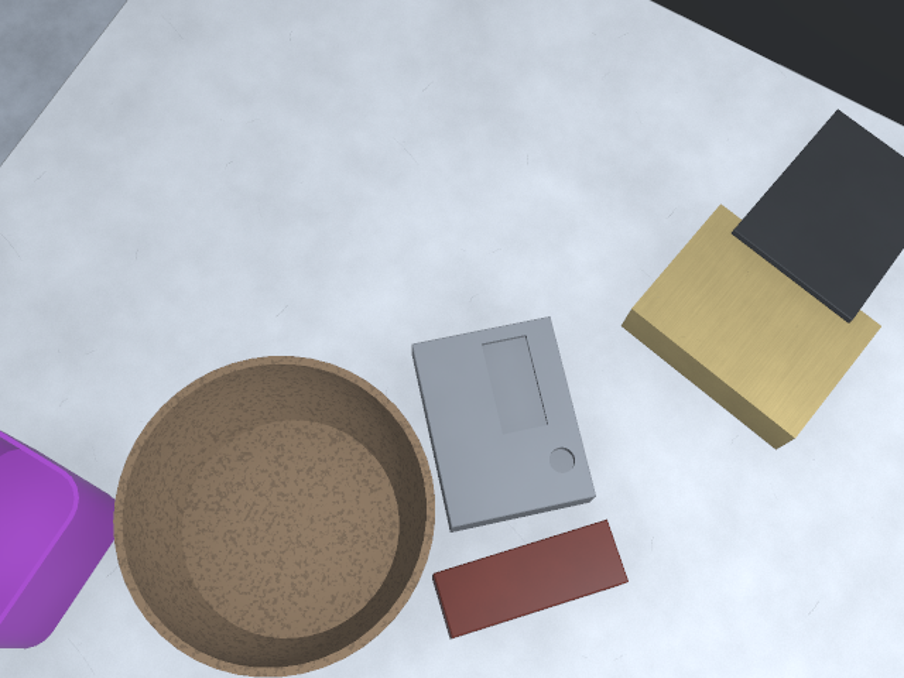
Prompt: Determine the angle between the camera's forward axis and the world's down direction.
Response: around 17°

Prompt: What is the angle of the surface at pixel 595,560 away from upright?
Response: around 90°

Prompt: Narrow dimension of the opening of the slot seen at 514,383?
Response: around 2.6 cm

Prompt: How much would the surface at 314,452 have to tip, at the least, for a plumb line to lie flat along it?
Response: around 90°

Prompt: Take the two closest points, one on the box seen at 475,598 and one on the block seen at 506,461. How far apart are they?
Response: around 1.5 cm

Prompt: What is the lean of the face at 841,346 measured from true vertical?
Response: around 90°

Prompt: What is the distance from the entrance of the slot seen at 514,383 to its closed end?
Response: around 0.4 cm

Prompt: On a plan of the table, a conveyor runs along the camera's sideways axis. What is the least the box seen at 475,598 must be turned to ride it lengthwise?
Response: around 17°

